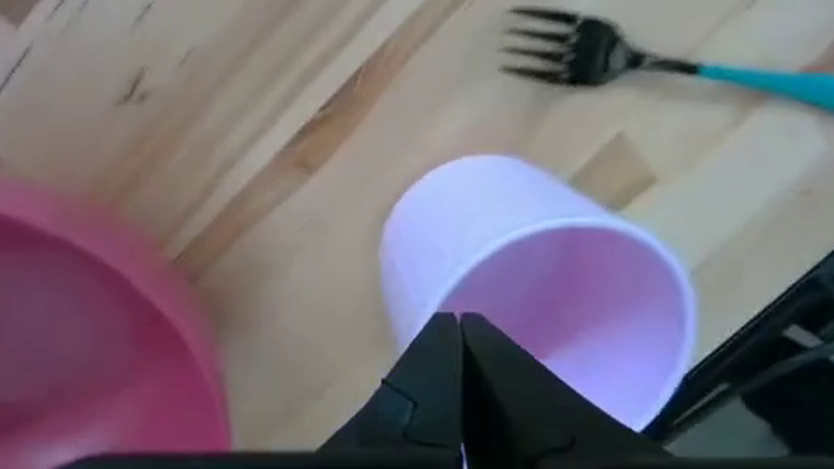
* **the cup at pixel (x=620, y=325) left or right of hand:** right
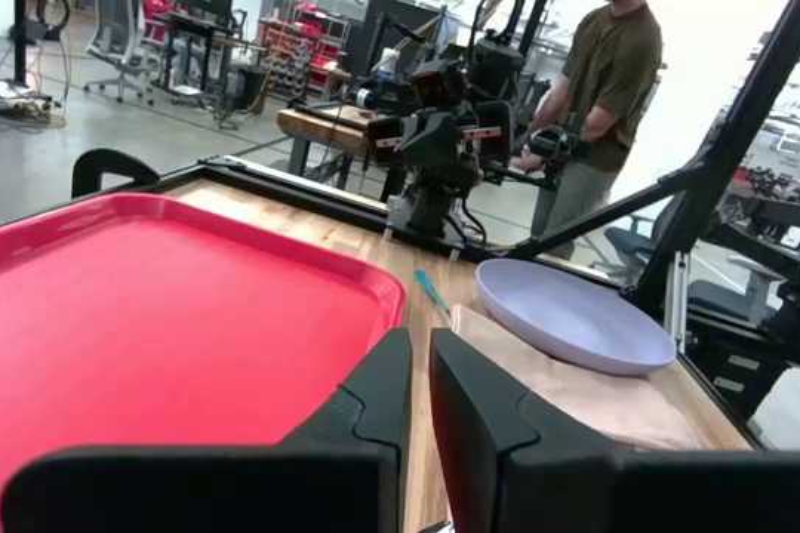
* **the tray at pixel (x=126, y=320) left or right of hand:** left
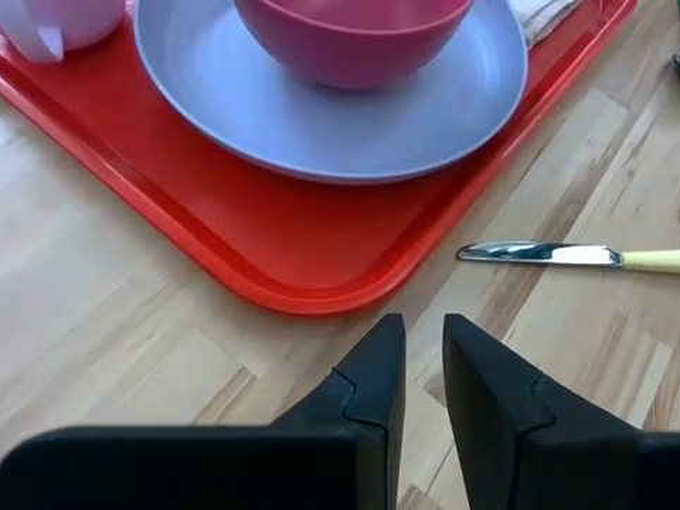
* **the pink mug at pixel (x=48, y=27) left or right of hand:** left
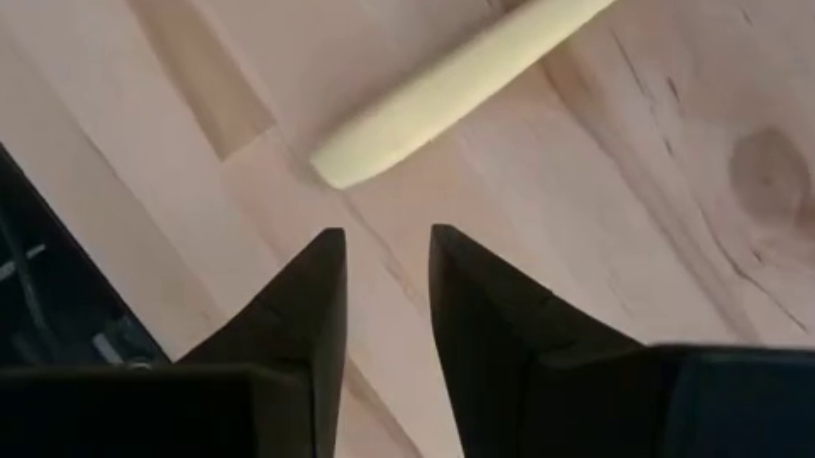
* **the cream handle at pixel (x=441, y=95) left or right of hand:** right
